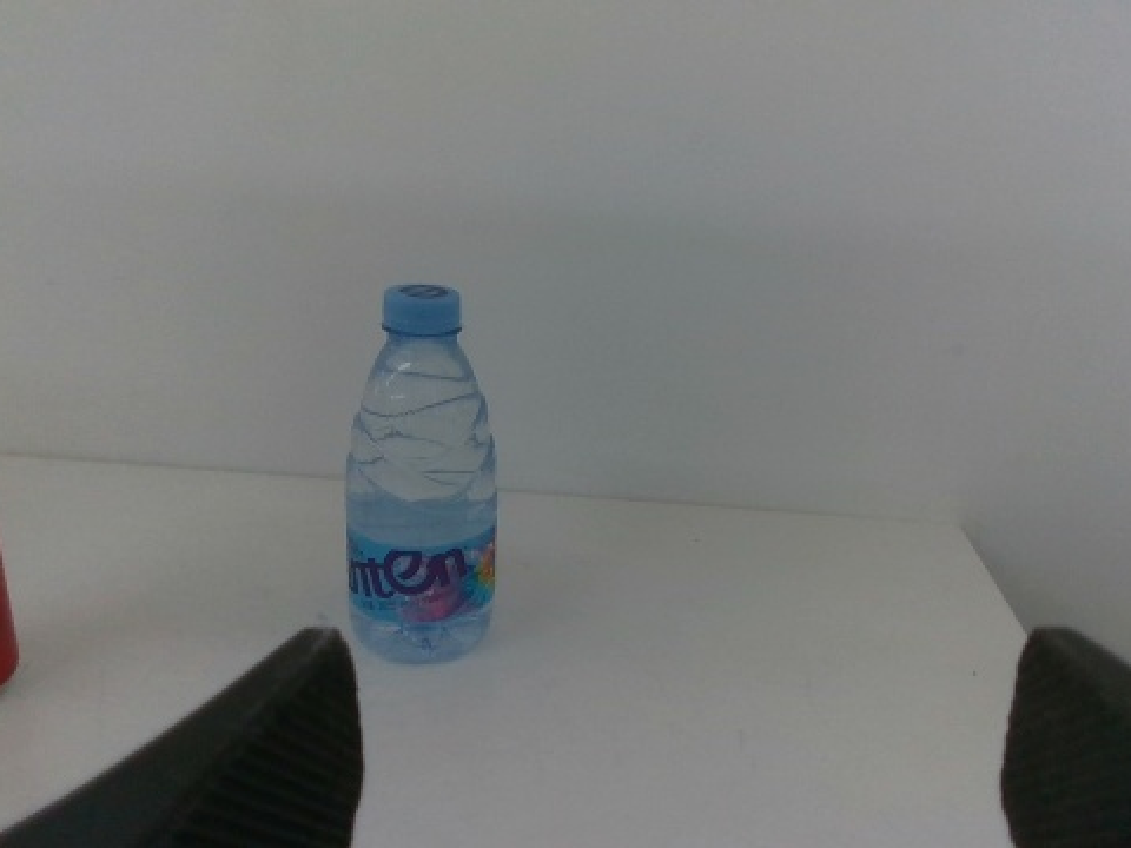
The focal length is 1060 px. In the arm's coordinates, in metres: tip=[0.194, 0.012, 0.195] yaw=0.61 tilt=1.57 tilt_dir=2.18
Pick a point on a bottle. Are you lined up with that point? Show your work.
Bottle: pixel (422, 495)
Spot straight below the gripper: below the picture
Error right in the picture: about -0.083 m
Error up in the picture: about 0.307 m
Picture right, in the arm's axes = (cos(yaw), sin(yaw)) = (cos(0.61), sin(0.61)) = (0.820, 0.573)
Picture up, in the arm's axes = (-sin(yaw), cos(yaw)) = (-0.573, 0.820)
Move = error right * picture right + error up * picture up = -0.083 * (0.820, 0.573) + 0.307 * (-0.573, 0.820) = (-0.244, 0.204) m
Goal = tip + move = (0.194, 0.012) + (-0.244, 0.204) = (-0.050, 0.216) m
Length of the move = sqrt((-0.244)^2 + 0.204^2) = 0.318 m
Lined up (within 0.02 m)? 0.318 >= 0.02, so no
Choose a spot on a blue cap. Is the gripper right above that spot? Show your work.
Blue cap: pixel (422, 307)
Spot straight below the gripper: below the picture
Error right in the picture: about -0.089 m
Error up in the picture: about 0.322 m
Picture right, in the arm's axes = (cos(yaw), sin(yaw)) = (cos(0.61), sin(0.61)) = (0.820, 0.573)
Picture up, in the arm's axes = (-sin(yaw), cos(yaw)) = (-0.573, 0.820)
Move = error right * picture right + error up * picture up = -0.089 * (0.820, 0.573) + 0.322 * (-0.573, 0.820) = (-0.257, 0.213) m
Goal = tip + move = (0.194, 0.012) + (-0.257, 0.213) = (-0.063, 0.225) m
Length of the move = sqrt((-0.257)^2 + 0.213^2) = 0.334 m
Lined up (within 0.02 m)? 0.334 >= 0.02, so no
